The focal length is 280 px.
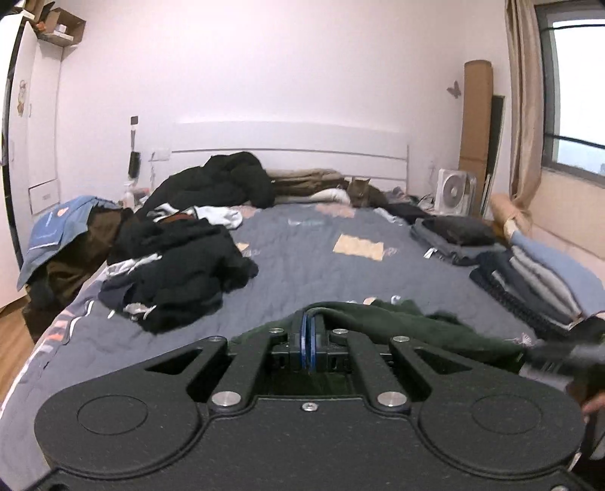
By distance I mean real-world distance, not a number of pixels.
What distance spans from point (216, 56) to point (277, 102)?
1.854 ft

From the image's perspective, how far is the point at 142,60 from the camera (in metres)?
1.418

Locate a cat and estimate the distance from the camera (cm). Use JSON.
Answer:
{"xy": [359, 191], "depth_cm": 168.8}

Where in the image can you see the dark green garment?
(408, 325)

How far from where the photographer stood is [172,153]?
170.1 cm

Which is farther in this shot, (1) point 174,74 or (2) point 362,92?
(2) point 362,92

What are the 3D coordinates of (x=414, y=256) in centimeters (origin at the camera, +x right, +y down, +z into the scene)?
(38.7, 1.9, 101.3)

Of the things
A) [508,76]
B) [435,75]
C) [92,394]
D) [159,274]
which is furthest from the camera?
[435,75]

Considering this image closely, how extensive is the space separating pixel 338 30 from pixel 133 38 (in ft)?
5.016

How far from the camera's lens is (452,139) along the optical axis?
2065mm

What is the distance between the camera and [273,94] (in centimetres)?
171.5

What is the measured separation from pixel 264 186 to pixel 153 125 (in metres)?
1.003

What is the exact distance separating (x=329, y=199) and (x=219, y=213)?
0.744 meters

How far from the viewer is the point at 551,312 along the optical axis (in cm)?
52.1

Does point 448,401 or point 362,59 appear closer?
point 448,401

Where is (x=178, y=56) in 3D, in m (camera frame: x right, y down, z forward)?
(-0.916, -1.355, 1.477)

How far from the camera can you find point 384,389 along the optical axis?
0.064 metres

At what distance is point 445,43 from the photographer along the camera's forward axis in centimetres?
171.3

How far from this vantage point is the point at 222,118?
1.707 meters
